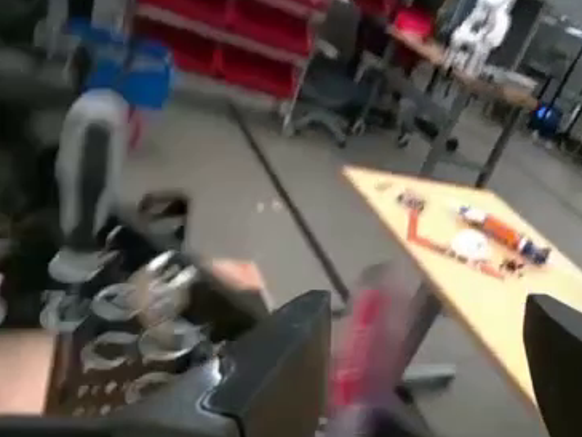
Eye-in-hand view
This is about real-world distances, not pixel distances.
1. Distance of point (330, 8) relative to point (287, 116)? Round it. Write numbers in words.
three feet
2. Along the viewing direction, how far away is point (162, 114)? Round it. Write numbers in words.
twelve feet
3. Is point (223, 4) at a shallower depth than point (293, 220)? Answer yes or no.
no
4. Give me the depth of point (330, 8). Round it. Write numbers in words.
twelve feet
